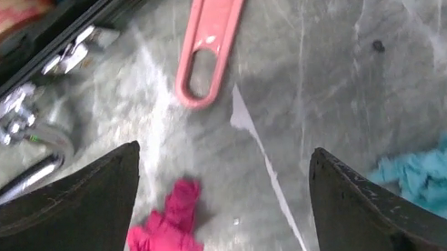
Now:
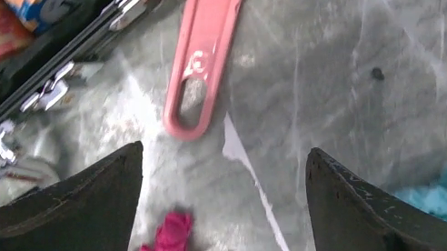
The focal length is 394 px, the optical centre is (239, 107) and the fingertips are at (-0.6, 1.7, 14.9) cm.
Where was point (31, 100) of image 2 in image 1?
[52, 63]
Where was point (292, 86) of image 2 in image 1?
[298, 58]
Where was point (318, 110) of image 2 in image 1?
[322, 81]
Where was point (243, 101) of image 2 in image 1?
[251, 72]
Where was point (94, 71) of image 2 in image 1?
[110, 40]
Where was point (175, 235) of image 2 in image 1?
[184, 201]
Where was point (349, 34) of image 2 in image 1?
[351, 8]
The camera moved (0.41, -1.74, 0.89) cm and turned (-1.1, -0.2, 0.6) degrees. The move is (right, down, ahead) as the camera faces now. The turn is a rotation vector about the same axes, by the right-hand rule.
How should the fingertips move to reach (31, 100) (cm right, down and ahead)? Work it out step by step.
Same point in image 1: (52, 63)
Lens distortion: small
Without the rotation = (52, 63) rotated by (1.1, 0.2, -0.6) degrees = (53, 57)
Shift in y = 57 - 100 = -43 px
Pixels from centre = 57 - 107 = -50 px
Depth = (focal length * move down - pixels from centre * move ahead) / shift = (394 * (-1.74) - (-50) * 0.89) / (-43) = (-685.56 - (-44.5)) / (-43) = -641.06 / (-43) = 14.9 cm
Right of the camera = (x - centre x) * depth / focal length = (31 - 239) * 14.9 / 394 = -7.9 cm
Down from the camera = (y - centre y) * depth / focal length = (100 - 107) * 14.9 / 394 = -0.3 cm
Offset = (right, down, depth) - fingertips = (-7.9, -0.3, 14.9) - (-0.6, 1.7, 14.9) = (-7.3, -2.0, 0.0) cm
Between the fingers? no
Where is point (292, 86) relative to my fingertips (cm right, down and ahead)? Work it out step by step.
Same point in image 1: (298, 58)
Lens distortion: small
Without the rotation = (298, 58) rotated by (1.1, 0.2, -0.6) degrees = (299, 50)
Shift in y = 50 - 86 = -36 px
Pixels from centre = 50 - 107 = -57 px
Depth = (focal length * move down - pixels from centre * move ahead) / shift = (394 * (-1.74) - (-57) * 0.89) / (-36) = (-685.56 - (-50.73)) / (-36) = -634.83 / (-36) = 17.6 cm
Right of the camera = (x - centre x) * depth / focal length = (292 - 239) * 17.6 / 394 = 2.4 cm
Down from the camera = (y - centre y) * depth / focal length = (86 - 107) * 17.6 / 394 = -0.9 cm
Offset = (right, down, depth) - fingertips = (2.4, -0.9, 17.6) - (-0.6, 1.7, 14.9) = (3.0, -2.6, 2.7) cm
Between the fingers? no
